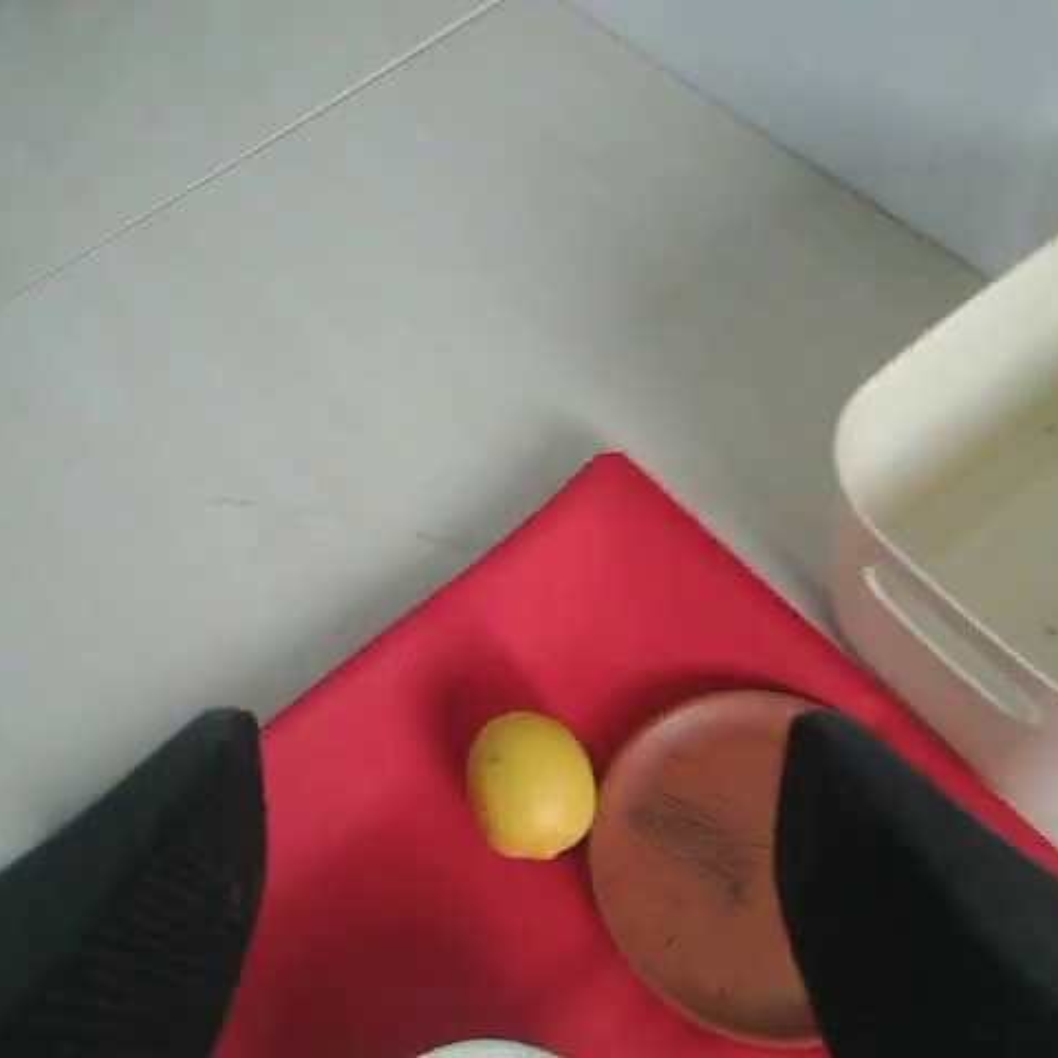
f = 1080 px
Input: Any idea how wide the lemon is?
a. 11.5 centimeters
b. 22.9 centimeters
c. 2.9 centimeters
d. 5.7 centimeters
Output: d. 5.7 centimeters
Input: At what distance from the camera does the lemon appear?
a. 47.3 centimeters
b. 23.9 centimeters
c. 12.0 centimeters
d. 93.8 centimeters
Output: a. 47.3 centimeters
